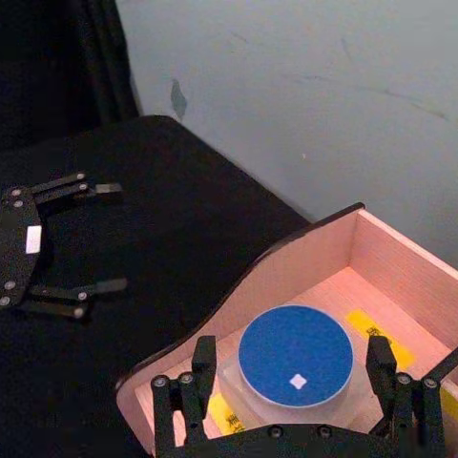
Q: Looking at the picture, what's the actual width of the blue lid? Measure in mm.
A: about 52 mm
